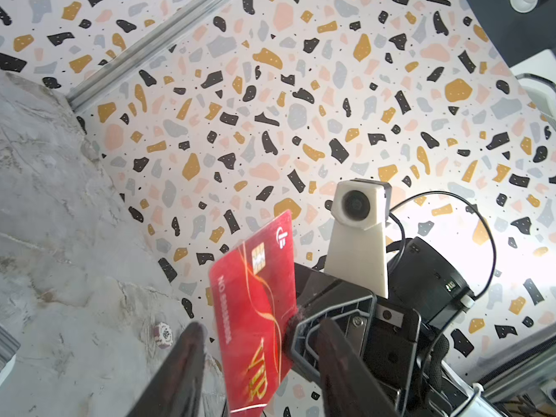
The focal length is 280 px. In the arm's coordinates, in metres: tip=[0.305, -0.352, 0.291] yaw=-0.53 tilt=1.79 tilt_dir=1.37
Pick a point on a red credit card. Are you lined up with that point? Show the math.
Red credit card: pixel (253, 284)
Where the gripper would land if lowered straight down: below the picture
Offset right in the picture ≈ -0.007 m
Offset up in the picture ≈ 0.022 m
Picture right, in the arm's axes = (cos(yaw), sin(yaw)) = (cos(-0.53), sin(-0.53)) = (0.863, -0.506)
Picture up, in the arm's axes = (-sin(yaw), cos(yaw)) = (0.506, 0.863)
Move = offset right · picture right + offset up · picture up = -0.007 · (0.863, -0.506) + 0.022 · (0.506, 0.863) = (0.005, 0.023) m
Target = tip + move = (0.305, -0.352) + (0.005, 0.023) = (0.310, -0.329) m
Length of the move = √(0.005² + 0.023²) = 0.024 m
Lined up (within 0.02 m)? 0.024 ≥ 0.02, so no
